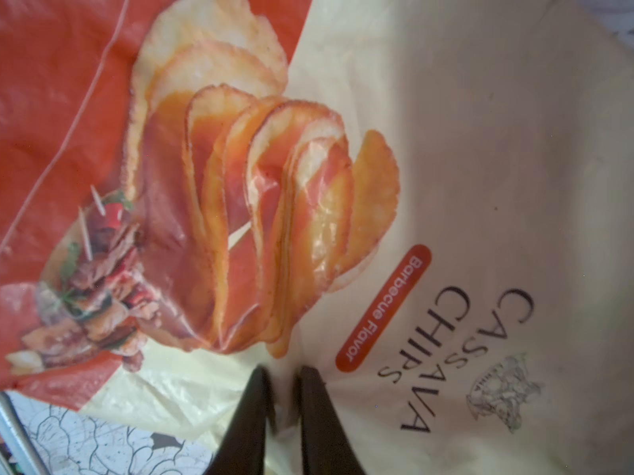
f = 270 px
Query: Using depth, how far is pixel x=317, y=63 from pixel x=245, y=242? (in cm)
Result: 5.6
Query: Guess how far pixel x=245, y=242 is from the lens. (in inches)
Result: 3.3
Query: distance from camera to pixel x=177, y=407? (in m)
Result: 0.096
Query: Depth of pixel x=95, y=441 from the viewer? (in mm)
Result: 128
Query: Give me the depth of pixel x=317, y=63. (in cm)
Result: 8.0
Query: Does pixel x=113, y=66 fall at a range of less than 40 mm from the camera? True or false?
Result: false
